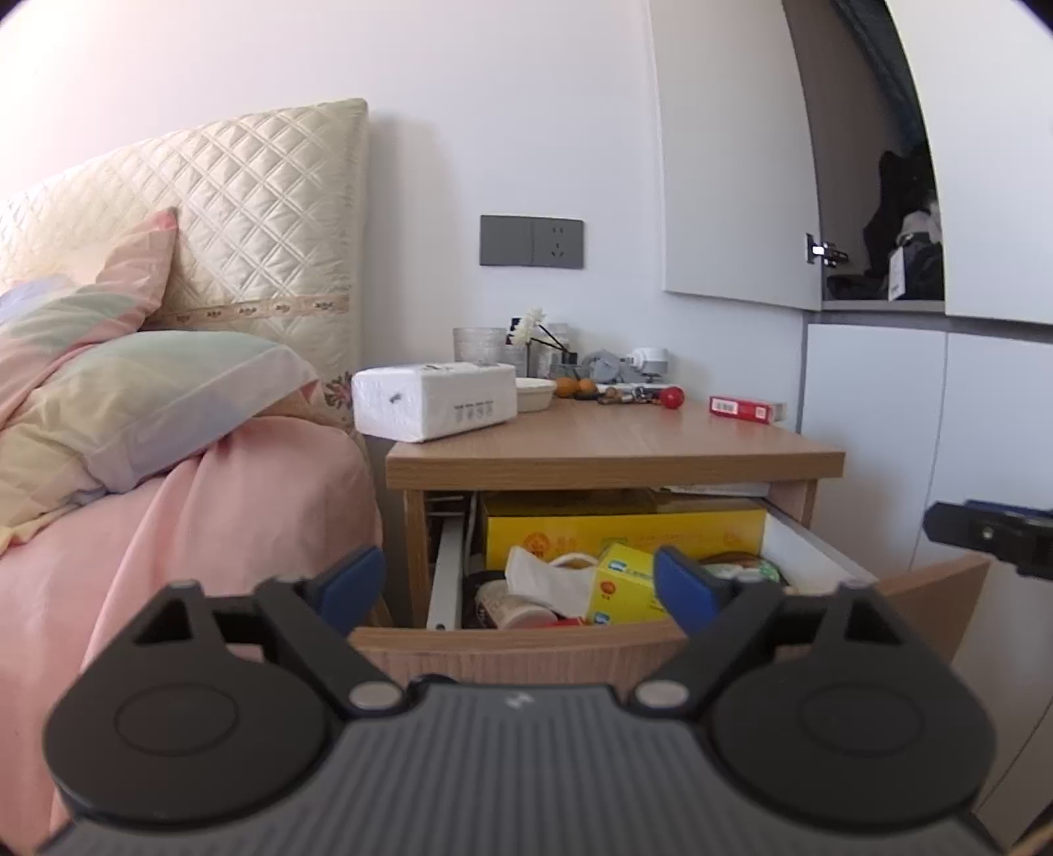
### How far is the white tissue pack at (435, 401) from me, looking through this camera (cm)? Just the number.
38.0

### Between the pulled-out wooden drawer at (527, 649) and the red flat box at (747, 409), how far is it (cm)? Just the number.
44.4

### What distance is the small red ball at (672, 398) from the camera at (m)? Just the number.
0.589

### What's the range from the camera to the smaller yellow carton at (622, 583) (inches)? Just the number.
12.3

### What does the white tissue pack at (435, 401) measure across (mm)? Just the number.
58

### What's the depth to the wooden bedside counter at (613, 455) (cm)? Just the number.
35.6

